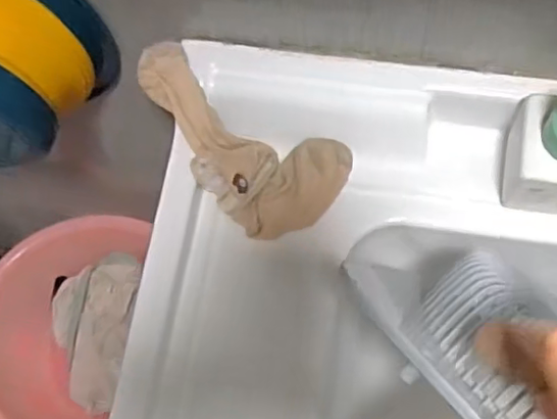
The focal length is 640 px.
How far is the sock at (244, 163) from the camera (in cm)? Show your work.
Edge pixels: (137, 64), (343, 189)
Real span ≈ 20.8 cm
Span in pixels = √((343 − 137)² + (189 − 64)²) = 241 px
Depth = focal length × real span ÷ span in pixels = 640 × 20.8 ÷ 241 = 55.2 cm
